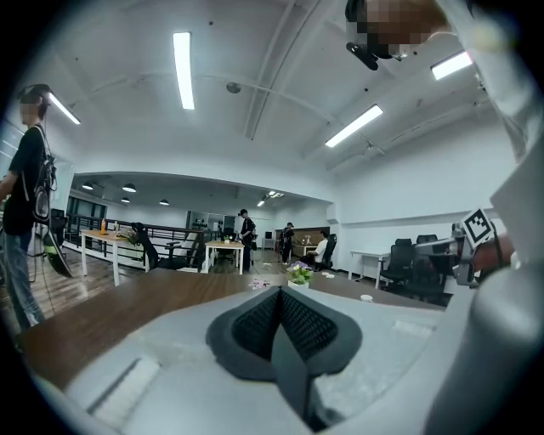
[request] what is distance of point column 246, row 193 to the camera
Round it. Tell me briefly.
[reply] 16 feet, roughly.
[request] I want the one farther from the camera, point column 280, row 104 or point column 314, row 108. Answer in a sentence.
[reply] Point column 280, row 104, it's more distant.
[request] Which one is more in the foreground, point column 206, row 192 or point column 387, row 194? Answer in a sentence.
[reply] Pretty sure it's point column 387, row 194.
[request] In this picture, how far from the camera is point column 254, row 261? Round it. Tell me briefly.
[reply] Maybe 14 feet.
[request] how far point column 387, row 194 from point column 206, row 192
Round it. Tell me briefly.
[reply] Close to 19 feet.
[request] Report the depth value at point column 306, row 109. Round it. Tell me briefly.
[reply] Looks like 6 feet.
